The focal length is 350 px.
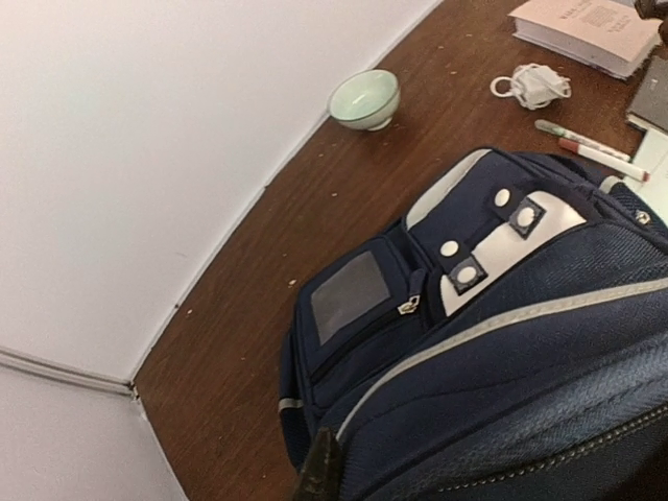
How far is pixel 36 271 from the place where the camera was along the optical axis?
390 millimetres

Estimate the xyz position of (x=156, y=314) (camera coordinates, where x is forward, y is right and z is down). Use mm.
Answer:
(575, -340, 97)

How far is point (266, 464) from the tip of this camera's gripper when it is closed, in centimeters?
36.2

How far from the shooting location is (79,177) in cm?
38.7

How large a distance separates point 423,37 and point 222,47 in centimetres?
37.3

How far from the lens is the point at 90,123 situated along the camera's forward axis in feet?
1.189

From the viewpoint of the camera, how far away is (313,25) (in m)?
0.496

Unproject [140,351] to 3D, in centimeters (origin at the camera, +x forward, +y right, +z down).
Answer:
(58.0, -38.6, 17.1)

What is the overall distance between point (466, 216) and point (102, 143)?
18.20 inches

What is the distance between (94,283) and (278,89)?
43.6 centimetres

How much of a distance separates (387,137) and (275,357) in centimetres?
34.9

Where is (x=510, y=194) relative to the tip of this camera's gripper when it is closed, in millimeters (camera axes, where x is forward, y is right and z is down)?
(155, 129, -105)

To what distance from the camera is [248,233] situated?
556 mm

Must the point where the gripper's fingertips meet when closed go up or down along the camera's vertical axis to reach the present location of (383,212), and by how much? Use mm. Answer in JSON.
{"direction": "up", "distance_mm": 116}

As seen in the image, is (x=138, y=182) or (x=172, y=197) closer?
(x=138, y=182)

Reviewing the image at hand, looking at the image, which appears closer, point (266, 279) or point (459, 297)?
point (459, 297)

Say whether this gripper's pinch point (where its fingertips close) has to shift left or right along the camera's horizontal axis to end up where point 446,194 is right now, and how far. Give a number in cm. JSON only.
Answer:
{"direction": "right", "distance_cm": 9.4}

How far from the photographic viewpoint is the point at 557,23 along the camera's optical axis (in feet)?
1.244

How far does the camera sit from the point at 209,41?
412mm

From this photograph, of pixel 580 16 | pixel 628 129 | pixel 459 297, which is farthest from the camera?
pixel 580 16

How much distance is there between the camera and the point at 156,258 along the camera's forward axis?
0.530 m

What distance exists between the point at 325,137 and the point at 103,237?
1.286 ft

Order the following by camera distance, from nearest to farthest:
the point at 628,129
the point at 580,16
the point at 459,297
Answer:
the point at 459,297, the point at 628,129, the point at 580,16

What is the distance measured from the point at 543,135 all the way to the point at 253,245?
0.448m

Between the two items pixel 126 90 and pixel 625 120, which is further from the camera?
pixel 126 90

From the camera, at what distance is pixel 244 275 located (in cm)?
52.2

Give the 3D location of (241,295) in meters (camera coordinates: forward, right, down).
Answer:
(0.508, -0.151, 0.051)
